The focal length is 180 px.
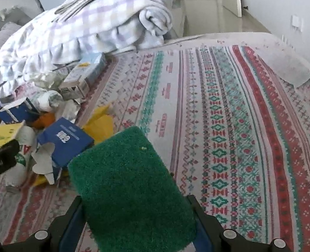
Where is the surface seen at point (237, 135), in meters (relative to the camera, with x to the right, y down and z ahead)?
(0.095, 0.009, 0.194)

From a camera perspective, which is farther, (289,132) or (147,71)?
(147,71)

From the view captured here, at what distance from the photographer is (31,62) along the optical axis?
1.274 ft

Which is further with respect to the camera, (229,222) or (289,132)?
(289,132)

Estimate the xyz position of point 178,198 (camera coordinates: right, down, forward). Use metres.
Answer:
(0.013, 0.039, 0.092)

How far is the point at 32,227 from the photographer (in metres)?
0.156

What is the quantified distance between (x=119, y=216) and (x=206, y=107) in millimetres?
184

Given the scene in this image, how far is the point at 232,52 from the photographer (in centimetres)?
32.1

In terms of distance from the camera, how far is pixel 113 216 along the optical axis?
0.290 feet

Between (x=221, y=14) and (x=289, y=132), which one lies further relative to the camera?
(x=221, y=14)

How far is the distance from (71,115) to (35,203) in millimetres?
143

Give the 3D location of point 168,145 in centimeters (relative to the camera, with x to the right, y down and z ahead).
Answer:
(1.6, 2.2, 20.4)

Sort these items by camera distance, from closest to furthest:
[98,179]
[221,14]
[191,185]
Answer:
1. [98,179]
2. [191,185]
3. [221,14]

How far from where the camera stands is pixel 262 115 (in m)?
0.206

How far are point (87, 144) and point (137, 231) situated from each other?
4.73 inches

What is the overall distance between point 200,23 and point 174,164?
176.7 centimetres

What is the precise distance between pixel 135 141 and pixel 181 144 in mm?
95

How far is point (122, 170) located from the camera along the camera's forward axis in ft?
0.343

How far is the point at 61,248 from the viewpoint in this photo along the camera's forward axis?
5.6 cm

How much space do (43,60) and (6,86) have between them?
0.806 feet

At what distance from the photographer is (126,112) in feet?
0.849

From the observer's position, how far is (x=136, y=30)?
34.0 cm

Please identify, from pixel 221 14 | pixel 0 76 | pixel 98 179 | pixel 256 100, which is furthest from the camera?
pixel 221 14
